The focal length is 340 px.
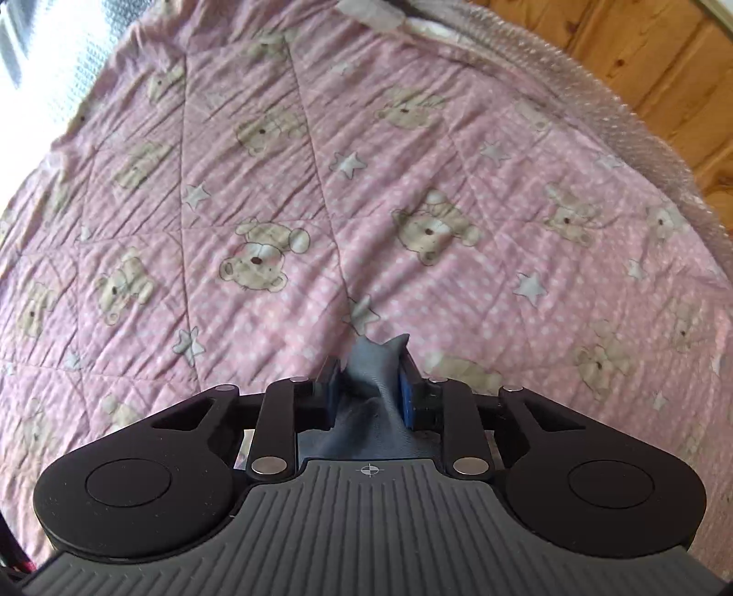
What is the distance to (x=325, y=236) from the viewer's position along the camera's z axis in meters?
0.239

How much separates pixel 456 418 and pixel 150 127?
0.370 m

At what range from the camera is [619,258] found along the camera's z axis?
24.9cm

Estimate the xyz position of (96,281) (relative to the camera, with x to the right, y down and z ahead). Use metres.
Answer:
(-0.239, -0.004, 0.217)

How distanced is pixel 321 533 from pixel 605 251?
0.308 metres

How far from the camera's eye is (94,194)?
9.41 inches

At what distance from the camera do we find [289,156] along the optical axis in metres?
0.257

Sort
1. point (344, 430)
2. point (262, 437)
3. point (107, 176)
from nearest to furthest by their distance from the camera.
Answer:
point (262, 437), point (344, 430), point (107, 176)

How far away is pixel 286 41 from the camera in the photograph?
0.273 m

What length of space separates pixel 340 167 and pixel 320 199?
0.110 feet

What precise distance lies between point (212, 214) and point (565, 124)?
12.99 inches

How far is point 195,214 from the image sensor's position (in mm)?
240

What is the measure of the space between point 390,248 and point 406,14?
0.788 ft

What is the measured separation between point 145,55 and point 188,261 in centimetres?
28.2

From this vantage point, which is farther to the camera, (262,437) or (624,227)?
(624,227)

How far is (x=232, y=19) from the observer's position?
0.253 metres

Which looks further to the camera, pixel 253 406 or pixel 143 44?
pixel 143 44

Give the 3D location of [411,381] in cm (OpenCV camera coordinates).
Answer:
(1.1, 2.9, 9.9)

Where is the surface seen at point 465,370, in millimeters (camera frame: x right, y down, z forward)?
(62, 58, 219)

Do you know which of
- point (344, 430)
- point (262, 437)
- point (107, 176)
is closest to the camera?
point (262, 437)

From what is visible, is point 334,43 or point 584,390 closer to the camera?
point 584,390

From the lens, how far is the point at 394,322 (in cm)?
22.6

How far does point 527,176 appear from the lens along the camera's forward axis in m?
0.263
